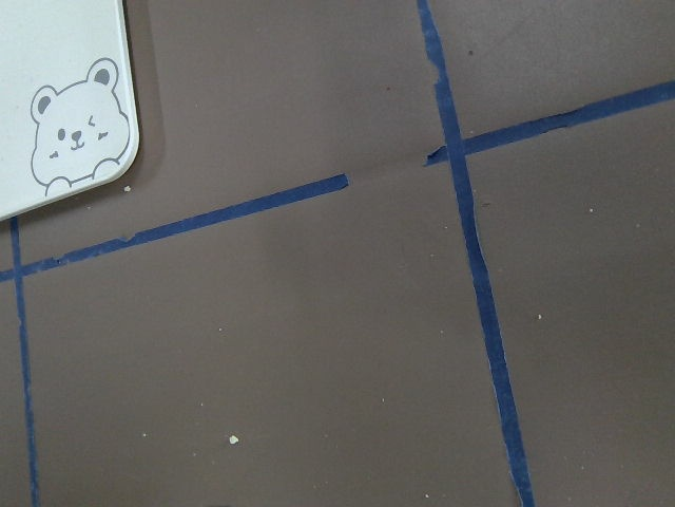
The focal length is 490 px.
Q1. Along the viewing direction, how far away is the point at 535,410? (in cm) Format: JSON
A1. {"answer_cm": 27.8}

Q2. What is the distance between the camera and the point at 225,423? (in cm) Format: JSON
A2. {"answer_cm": 35.2}

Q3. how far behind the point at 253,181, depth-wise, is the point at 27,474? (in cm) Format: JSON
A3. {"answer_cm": 6.3}

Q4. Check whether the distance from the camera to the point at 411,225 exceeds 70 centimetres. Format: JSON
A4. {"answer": false}

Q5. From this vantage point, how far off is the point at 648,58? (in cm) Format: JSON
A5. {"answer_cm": 26.9}

